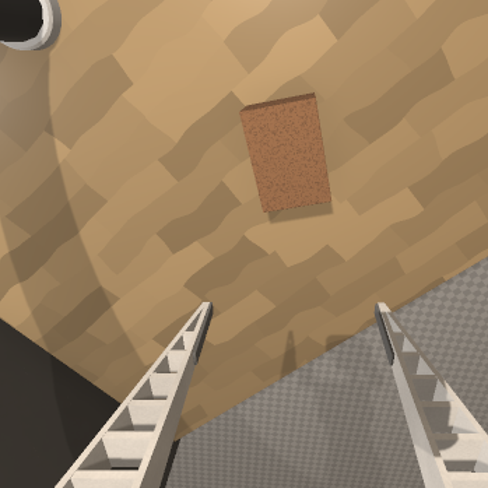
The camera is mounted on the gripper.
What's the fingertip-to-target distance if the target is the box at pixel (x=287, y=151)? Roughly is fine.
roughly 29 centimetres
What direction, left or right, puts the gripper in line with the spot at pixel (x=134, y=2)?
left
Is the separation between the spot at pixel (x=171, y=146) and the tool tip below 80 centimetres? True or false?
true
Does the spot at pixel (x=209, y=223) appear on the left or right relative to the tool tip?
left
